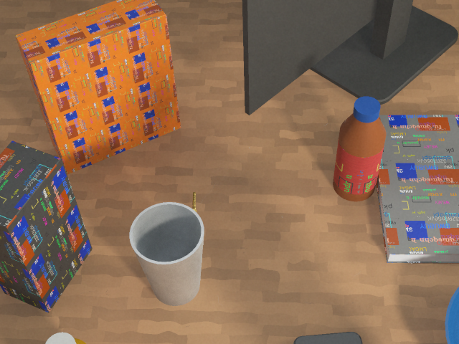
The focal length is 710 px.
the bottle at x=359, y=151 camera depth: 83.5 centimeters
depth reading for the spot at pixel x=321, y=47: 95.5 centimeters
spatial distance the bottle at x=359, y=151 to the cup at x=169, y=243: 24.8 centimeters
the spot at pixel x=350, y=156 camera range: 84.8 centimeters
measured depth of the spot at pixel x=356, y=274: 84.4 centimeters
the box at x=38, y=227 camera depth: 74.2 centimeters
